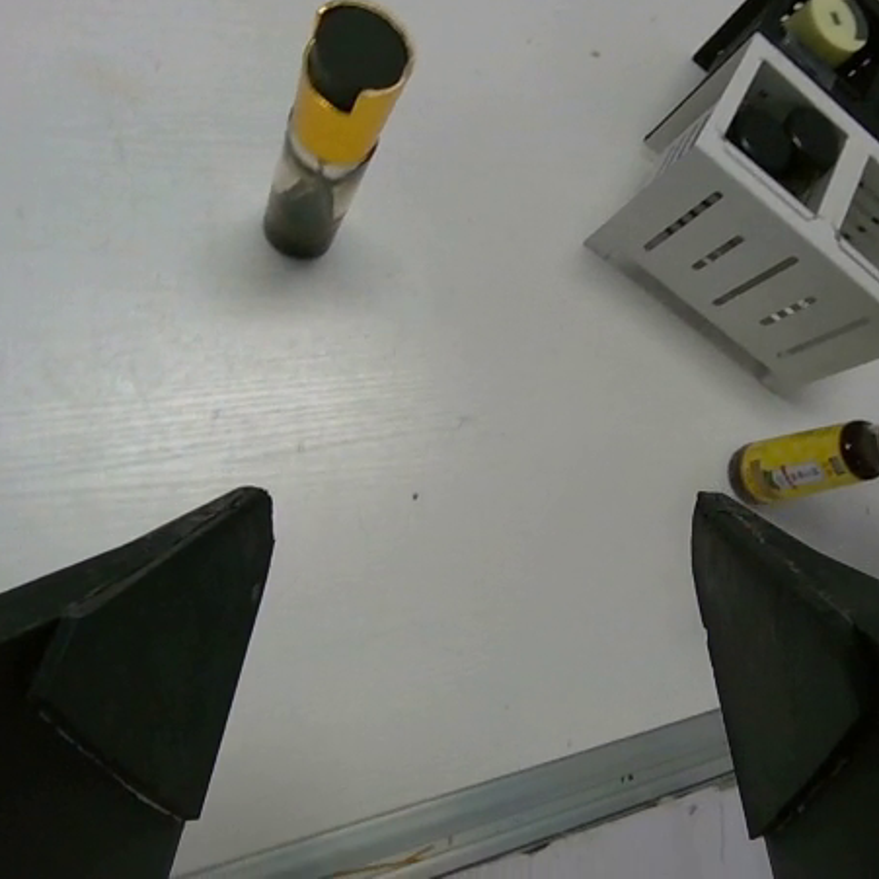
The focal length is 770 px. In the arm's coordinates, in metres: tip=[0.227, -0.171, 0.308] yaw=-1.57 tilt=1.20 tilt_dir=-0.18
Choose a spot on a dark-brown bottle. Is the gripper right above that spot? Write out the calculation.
Dark-brown bottle: at (784, 135)
Where the gripper would land: (265, 587)
Error right in the image ≈ 0.251 m
Error up in the image ≈ 0.261 m
Image right, in the arm's axes = (cos(yaw), sin(yaw)) = (cos(-1.57), sin(-1.57)) = (0.001, -1.000)
Image up, in the arm's axes = (-sin(yaw), cos(yaw)) = (1.000, 0.001)
Move = error right · image right + error up · image up = 0.251 · (0.001, -1.000) + 0.261 · (1.000, 0.001) = (0.261, -0.251) m
Target = tip + move = (0.227, -0.171) + (0.261, -0.251) = (0.488, -0.422) m
Distance to move = √(0.261² + (-0.251)²) = 0.362 m
Lined up (within 0.02 m)? 0.362 ≥ 0.02, so no
